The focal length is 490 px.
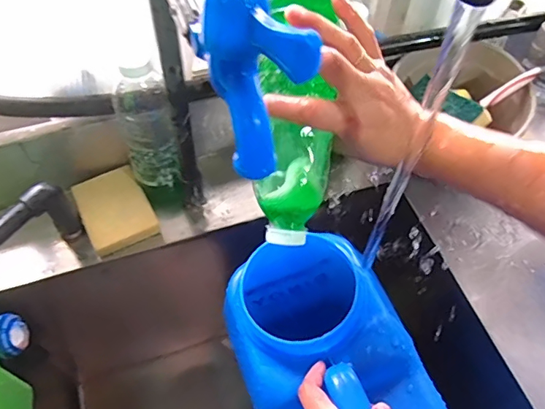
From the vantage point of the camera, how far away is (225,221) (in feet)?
1.986

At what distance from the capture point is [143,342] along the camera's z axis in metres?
0.905

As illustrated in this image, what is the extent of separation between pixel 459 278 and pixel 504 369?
0.105 metres

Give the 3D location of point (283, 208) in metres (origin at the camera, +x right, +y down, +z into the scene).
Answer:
(0.009, 0.003, 0.374)

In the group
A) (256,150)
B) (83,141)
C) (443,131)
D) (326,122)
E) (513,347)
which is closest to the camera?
(256,150)

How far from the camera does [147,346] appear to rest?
35.28 inches

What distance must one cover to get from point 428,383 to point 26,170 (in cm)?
49.4

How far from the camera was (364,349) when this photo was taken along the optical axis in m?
0.436

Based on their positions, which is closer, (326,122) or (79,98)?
(326,122)

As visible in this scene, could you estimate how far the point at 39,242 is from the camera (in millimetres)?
711

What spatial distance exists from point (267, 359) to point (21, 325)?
24.4 centimetres

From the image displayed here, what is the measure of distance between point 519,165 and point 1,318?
47.4 centimetres

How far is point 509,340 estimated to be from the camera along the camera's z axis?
52.2 centimetres

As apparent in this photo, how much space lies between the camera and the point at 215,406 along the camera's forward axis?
31.84 inches

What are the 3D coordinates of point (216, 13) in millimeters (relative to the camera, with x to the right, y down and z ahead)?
(-23, -77, 197)

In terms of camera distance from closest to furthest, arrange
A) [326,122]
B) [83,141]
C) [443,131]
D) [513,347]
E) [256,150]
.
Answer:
1. [256,150]
2. [326,122]
3. [443,131]
4. [513,347]
5. [83,141]

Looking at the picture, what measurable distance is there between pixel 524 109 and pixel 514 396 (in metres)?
0.329

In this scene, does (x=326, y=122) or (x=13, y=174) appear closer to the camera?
(x=326, y=122)

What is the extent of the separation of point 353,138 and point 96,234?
0.336 meters

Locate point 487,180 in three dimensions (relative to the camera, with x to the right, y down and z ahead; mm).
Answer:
(164, -19, 374)

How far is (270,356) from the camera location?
444 millimetres

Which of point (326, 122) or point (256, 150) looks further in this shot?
point (326, 122)

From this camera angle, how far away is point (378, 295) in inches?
18.07
